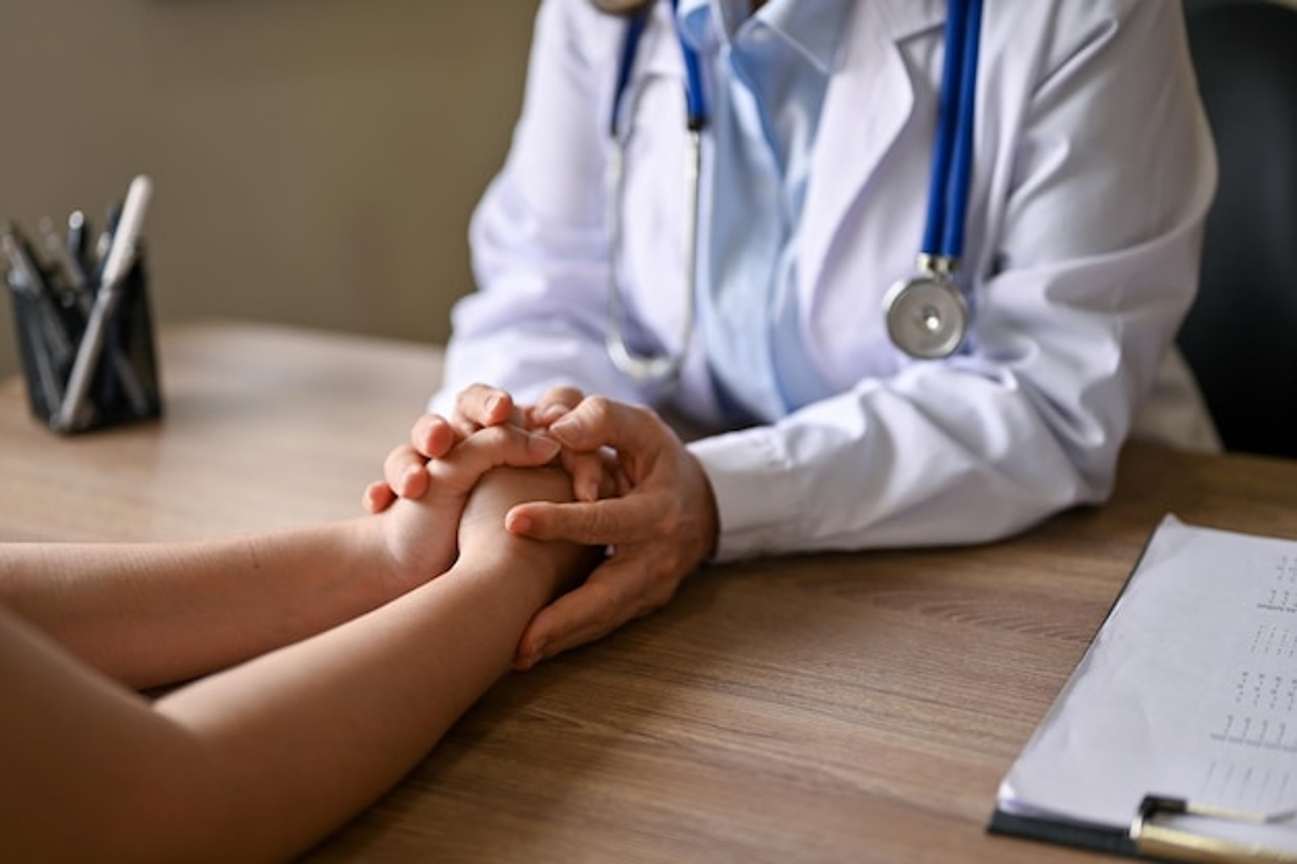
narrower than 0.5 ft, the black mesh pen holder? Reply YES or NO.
YES
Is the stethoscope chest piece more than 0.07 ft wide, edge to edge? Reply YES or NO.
YES
